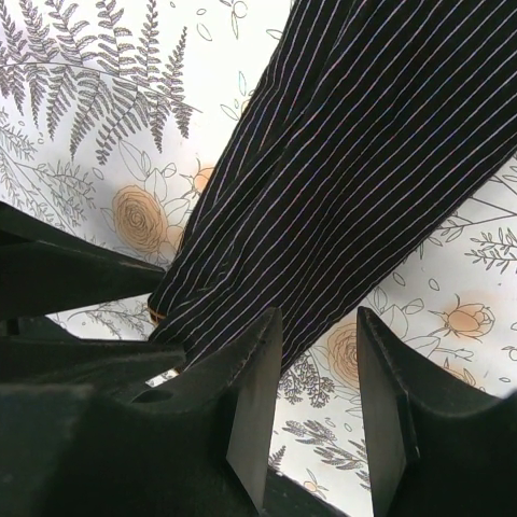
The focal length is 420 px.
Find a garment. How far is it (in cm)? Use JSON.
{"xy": [390, 105], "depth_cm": 15.2}
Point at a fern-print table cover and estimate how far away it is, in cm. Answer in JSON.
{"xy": [114, 101], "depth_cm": 22.0}
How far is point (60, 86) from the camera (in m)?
0.23
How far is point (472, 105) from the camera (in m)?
0.14
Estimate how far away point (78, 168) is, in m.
0.25
